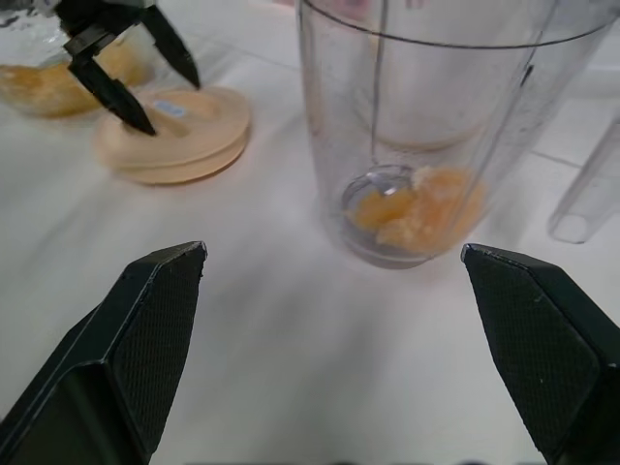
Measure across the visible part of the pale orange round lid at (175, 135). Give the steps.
Actual size: about 12.8 cm
Edges: (94, 141), (248, 130)
Size in pixels = sqrt((248 - 94)^2 + (141 - 130)^2) = 154 px
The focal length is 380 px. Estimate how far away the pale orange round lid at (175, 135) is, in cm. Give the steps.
Distance = focal length * actual size / size in pixels = 380 * 12.8 / 154 = 31.6 cm
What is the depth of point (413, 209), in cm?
20.9
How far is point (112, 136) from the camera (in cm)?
31.3
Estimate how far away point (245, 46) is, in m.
0.445
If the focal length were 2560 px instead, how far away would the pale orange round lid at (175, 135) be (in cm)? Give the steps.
Distance = focal length * actual size / size in pixels = 2560 * 12.8 / 154 = 212.8 cm
